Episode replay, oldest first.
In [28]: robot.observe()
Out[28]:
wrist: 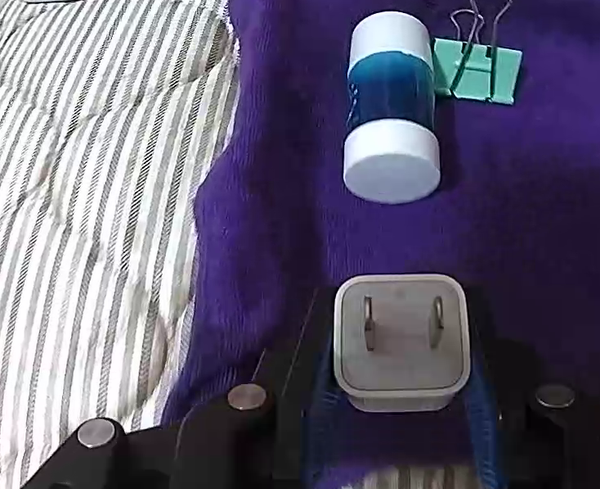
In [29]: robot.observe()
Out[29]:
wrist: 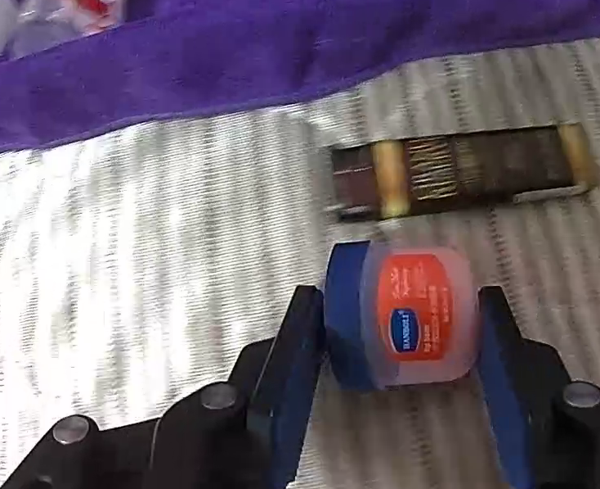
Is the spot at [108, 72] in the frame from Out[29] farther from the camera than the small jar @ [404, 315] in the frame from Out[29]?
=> Yes
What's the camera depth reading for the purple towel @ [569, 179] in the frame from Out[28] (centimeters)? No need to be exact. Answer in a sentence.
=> The camera is 20 cm from the purple towel @ [569, 179] in the frame from Out[28].
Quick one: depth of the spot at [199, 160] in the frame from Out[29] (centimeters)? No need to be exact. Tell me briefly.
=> Estimated at 15 cm.
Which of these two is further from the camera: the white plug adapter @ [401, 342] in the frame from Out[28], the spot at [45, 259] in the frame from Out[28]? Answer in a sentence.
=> My answer is the spot at [45, 259] in the frame from Out[28].
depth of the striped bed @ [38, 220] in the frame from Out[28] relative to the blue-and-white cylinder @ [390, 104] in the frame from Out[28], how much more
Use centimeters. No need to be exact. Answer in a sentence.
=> Depth difference is 3 cm.
